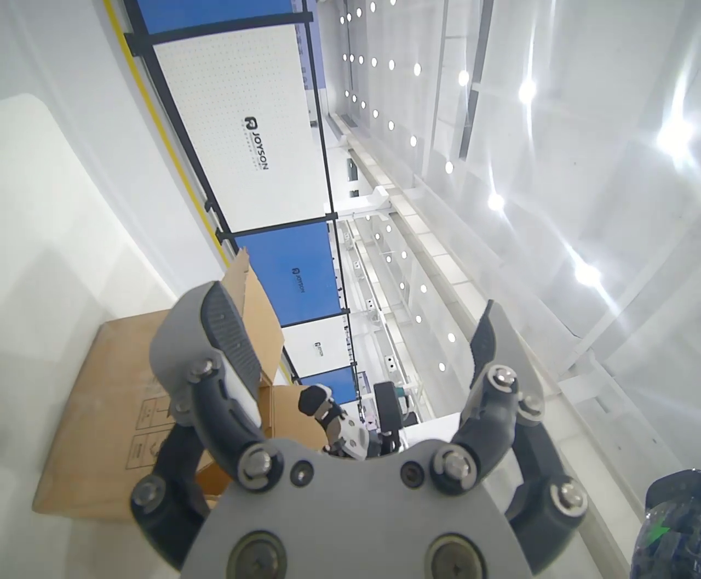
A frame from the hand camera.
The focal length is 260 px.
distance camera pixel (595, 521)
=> 3.8 m
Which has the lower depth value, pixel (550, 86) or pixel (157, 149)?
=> Pixel (157, 149)
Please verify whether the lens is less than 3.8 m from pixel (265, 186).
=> Yes
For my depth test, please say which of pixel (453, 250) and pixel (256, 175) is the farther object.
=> Pixel (453, 250)
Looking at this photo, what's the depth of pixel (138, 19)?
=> 1.5 m
